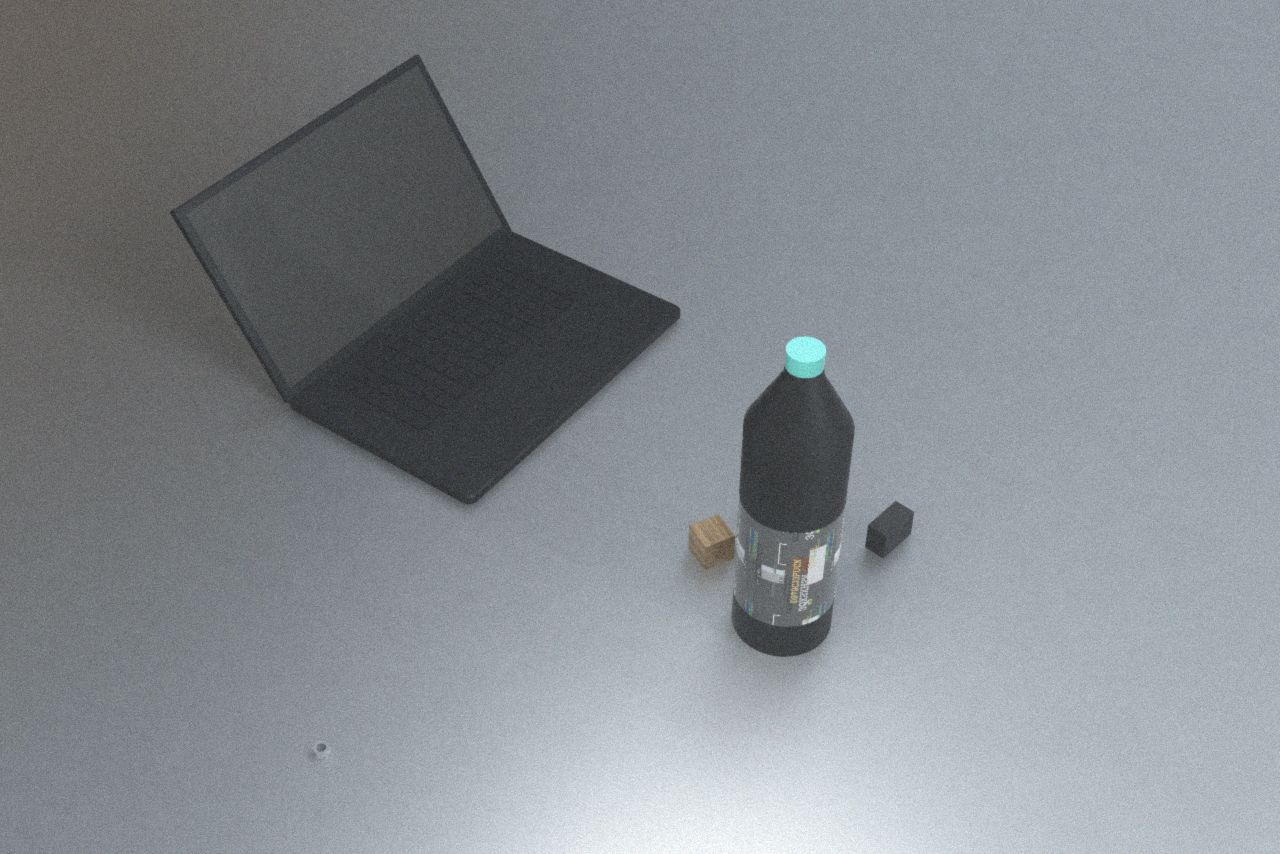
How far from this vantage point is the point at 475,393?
67.13 inches

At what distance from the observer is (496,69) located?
2175mm

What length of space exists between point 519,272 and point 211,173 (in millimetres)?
425

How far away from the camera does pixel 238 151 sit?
203.8 cm

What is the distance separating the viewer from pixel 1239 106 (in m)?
2.12

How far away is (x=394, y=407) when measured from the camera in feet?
5.54

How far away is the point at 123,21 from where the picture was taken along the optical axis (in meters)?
2.26

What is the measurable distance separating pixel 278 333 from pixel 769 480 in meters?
0.59

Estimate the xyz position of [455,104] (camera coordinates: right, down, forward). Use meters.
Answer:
(-0.228, -0.399, 2.115)

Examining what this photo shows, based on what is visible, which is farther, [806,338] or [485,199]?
[485,199]

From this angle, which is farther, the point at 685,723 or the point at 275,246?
the point at 275,246

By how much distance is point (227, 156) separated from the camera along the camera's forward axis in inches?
79.91

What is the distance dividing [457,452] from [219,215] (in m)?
0.33

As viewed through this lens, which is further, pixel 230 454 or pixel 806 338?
pixel 230 454

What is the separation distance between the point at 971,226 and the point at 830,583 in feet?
2.13

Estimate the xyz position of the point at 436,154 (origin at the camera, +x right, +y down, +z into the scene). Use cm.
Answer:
(-21.9, -29.3, 183.9)

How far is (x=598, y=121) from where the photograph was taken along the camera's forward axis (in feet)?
6.85
